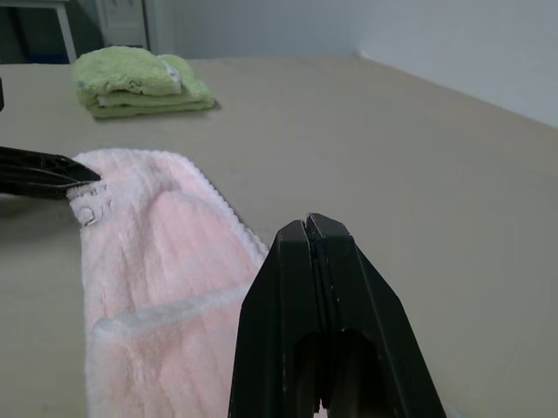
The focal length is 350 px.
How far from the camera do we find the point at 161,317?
0.178 meters

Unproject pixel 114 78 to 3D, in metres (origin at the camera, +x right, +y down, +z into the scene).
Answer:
(-0.199, -0.156, 0.418)

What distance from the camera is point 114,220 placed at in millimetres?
239

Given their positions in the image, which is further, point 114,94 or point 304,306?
point 114,94

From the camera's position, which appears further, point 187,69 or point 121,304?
point 187,69

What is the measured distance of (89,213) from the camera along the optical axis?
0.799 feet

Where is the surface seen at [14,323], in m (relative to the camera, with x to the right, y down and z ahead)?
(-0.146, 0.065, 0.188)

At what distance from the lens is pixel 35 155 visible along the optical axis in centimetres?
23.9

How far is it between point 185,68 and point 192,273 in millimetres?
406

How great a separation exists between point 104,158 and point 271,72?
540 mm

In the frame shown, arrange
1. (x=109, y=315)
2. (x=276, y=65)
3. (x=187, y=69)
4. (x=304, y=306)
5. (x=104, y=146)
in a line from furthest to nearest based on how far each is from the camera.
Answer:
1. (x=276, y=65)
2. (x=187, y=69)
3. (x=104, y=146)
4. (x=109, y=315)
5. (x=304, y=306)

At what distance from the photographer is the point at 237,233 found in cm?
24.9

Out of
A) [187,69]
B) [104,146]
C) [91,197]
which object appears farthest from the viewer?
[187,69]

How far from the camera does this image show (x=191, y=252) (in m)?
0.230

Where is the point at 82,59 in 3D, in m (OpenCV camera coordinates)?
(-0.269, -0.203, 0.471)

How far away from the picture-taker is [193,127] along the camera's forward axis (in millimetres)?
435

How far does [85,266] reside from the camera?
8.59 inches

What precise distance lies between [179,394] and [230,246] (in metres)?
0.106

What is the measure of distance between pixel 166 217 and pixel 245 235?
6.1cm

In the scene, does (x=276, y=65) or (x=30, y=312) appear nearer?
(x=30, y=312)

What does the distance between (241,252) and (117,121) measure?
309 mm

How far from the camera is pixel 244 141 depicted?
40.9 cm
